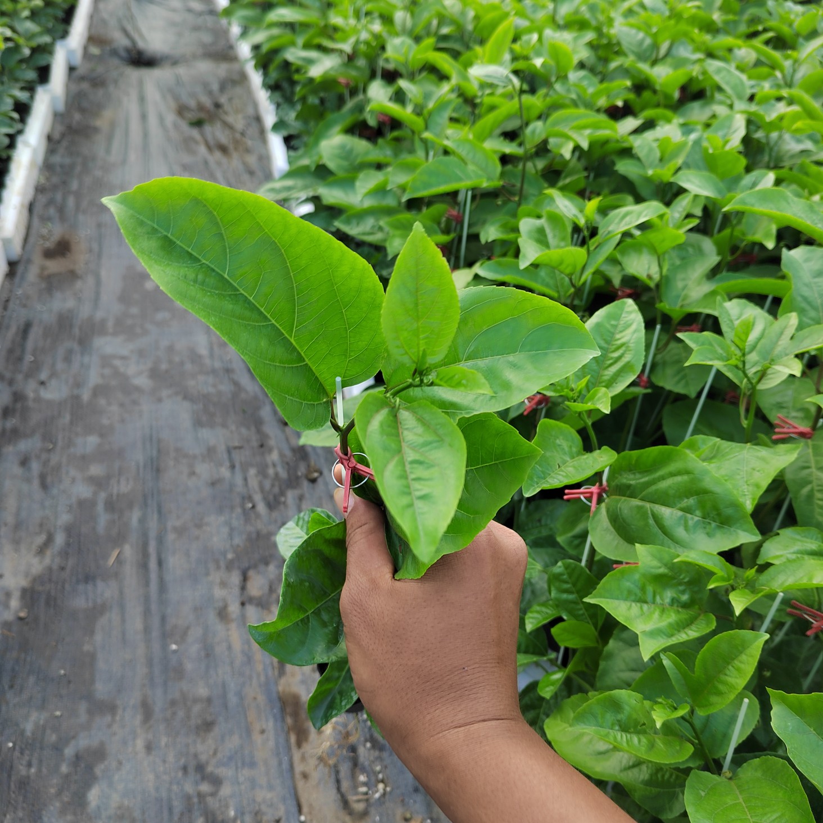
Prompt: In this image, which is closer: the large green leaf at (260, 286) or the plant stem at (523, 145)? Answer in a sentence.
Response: It's the large green leaf.

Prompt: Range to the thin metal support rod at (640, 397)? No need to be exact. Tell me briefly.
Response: Close to 28 inches.

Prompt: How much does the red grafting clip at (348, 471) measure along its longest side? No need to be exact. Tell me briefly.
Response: Estimated 1 inch.

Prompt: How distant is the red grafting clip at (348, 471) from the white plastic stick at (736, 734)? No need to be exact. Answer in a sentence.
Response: It's about 9 inches.

